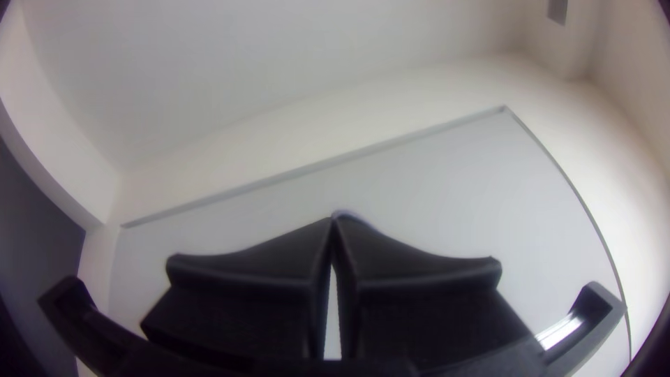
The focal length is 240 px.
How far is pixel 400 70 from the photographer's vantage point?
101.9cm

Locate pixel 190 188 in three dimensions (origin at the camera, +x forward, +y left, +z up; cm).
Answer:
(84.2, 59.0, -11.4)

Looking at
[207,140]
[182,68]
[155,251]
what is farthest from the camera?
[207,140]

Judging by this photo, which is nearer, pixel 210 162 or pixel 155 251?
pixel 155 251

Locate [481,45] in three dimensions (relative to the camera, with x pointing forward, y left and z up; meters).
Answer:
(0.976, -0.757, 0.595)

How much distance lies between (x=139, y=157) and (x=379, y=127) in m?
1.28

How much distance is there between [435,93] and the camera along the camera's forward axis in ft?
2.89

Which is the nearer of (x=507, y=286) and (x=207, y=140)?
(x=507, y=286)

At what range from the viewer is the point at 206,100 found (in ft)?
3.07

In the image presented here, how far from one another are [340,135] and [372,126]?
0.388 feet

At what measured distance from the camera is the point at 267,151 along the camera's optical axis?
34.19 inches

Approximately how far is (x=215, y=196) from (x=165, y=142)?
0.55 metres

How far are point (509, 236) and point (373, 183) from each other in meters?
0.43

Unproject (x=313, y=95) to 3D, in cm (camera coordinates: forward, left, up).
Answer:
(103.2, 10.0, 28.6)

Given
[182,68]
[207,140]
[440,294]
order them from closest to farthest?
[440,294]
[182,68]
[207,140]

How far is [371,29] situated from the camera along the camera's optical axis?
876mm

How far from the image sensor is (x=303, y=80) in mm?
976

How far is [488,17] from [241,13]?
1.16 m

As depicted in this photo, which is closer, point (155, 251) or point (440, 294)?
point (440, 294)

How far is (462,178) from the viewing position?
641mm

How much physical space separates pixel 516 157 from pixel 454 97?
348 mm

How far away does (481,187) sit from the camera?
1.988ft

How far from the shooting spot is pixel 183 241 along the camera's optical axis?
689 millimetres
